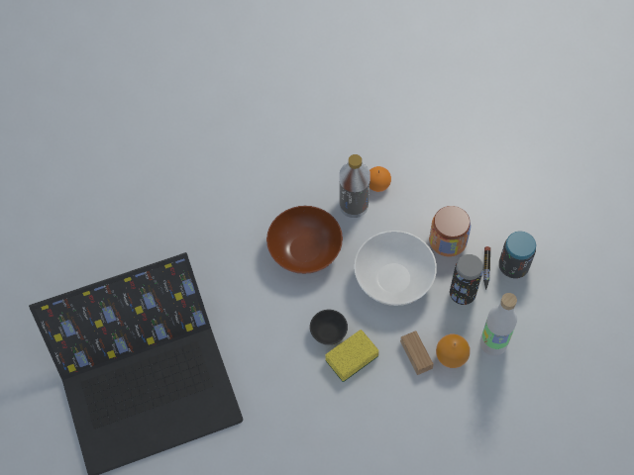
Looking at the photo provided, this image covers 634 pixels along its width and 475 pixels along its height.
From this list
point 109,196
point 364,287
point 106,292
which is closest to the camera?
point 106,292

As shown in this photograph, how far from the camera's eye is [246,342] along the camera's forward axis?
2243 millimetres

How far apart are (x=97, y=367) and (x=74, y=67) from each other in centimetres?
82.3

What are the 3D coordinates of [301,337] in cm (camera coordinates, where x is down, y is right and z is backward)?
(22.0, -3.4, -224.6)

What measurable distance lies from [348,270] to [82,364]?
0.618 metres

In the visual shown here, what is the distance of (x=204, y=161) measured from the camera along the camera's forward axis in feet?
8.074

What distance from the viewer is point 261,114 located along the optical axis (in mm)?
2521

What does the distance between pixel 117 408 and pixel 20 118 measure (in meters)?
0.811

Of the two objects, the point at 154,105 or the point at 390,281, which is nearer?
the point at 390,281

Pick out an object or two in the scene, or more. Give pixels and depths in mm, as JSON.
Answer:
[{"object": "laptop", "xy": [138, 363], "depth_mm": 2212}, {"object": "bowl", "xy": [328, 327], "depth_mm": 2252}]

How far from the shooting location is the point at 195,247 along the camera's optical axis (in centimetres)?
235.4

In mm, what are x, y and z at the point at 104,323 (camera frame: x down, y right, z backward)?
(180, -447, -2155)

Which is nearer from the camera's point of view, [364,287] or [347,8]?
[364,287]

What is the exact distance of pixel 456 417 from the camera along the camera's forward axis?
2.157 meters

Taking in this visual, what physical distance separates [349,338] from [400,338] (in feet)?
0.371

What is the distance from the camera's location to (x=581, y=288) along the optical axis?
2.288 metres

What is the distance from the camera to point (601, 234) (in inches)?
92.54

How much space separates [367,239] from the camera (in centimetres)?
235.5
